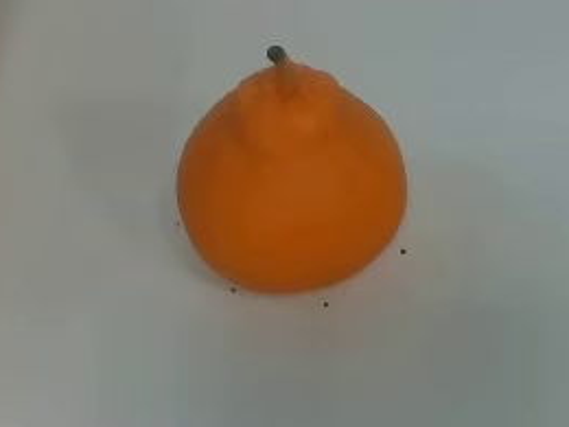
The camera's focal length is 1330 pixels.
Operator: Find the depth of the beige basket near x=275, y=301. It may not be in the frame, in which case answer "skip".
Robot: skip
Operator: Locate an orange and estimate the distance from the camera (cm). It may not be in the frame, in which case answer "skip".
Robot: x=292, y=180, 45.5 cm
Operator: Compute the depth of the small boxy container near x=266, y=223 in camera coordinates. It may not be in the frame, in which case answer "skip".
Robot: skip
